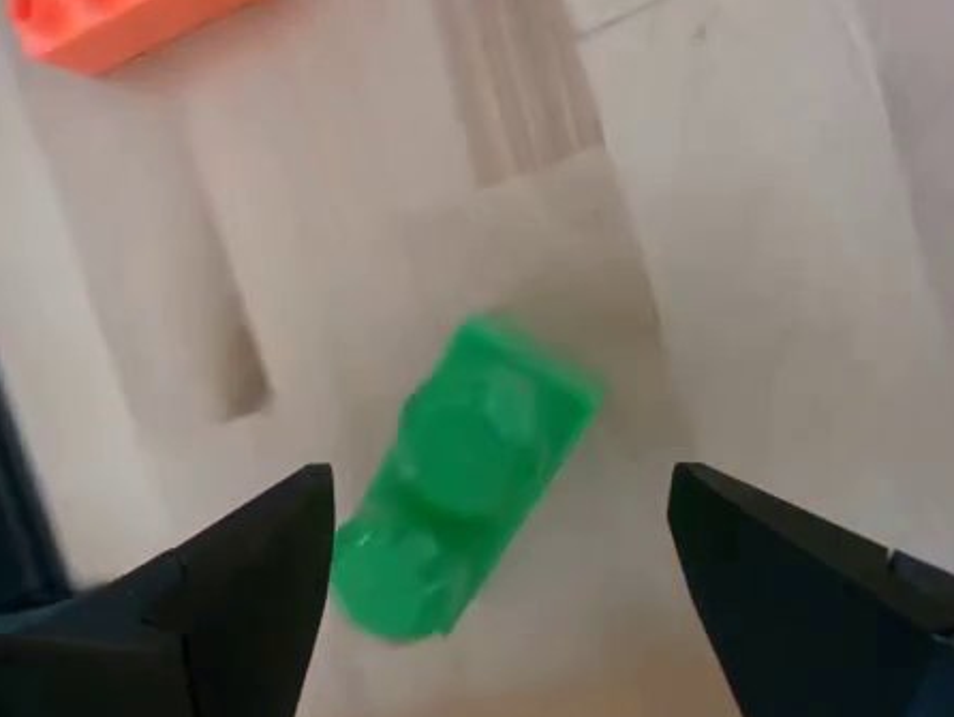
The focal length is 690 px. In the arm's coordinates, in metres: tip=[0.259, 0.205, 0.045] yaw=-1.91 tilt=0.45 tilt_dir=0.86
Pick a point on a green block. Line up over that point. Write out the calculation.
Green block: pixel (465, 480)
Spot straight below the gripper: (524, 467)
Gap right in the image ≈ -0.010 m
Gap up in the image ≈ -0.004 m
Image right, in the arm's axes = (cos(yaw), sin(yaw)) = (cos(-1.91), sin(-1.91)) = (-0.333, -0.943)
Image up, in the arm's axes = (-sin(yaw), cos(yaw)) = (0.943, -0.333)
Move = gap right × image right + gap up × image up = -0.010 × (-0.333, -0.943) + (-0.004) × (0.943, -0.333) = (0.000, 0.011) m
Target = tip + move = (0.259, 0.205) + (0.000, 0.011) = (0.259, 0.216) m
Length of the move = √(0.000² + 0.011²) = 0.011 m
Lined up already (within 0.02 m)? 0.011 < 0.02, so yes
